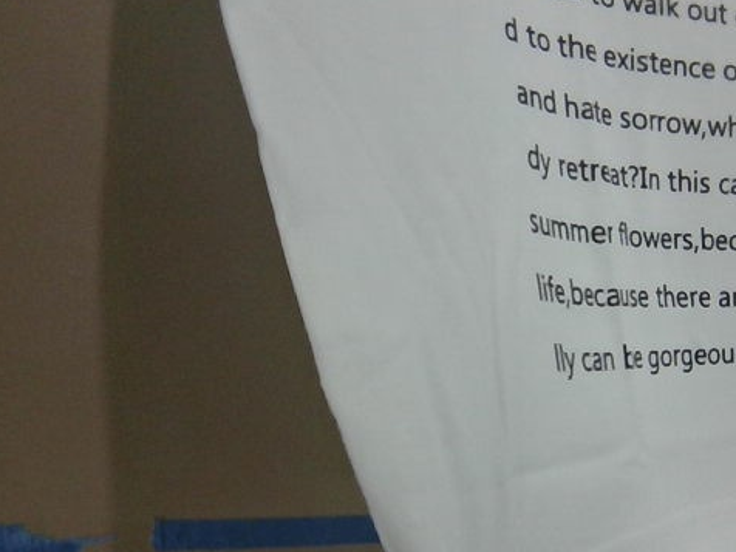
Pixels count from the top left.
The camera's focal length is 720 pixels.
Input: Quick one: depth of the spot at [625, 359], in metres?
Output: approximately 0.243m
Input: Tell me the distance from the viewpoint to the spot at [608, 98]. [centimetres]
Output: approximately 24.8cm
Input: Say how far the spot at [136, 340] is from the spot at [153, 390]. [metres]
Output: approximately 0.016m
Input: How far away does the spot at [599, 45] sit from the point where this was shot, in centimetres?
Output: approximately 24.9cm
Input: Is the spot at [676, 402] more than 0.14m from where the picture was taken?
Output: yes
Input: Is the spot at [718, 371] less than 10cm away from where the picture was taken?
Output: no
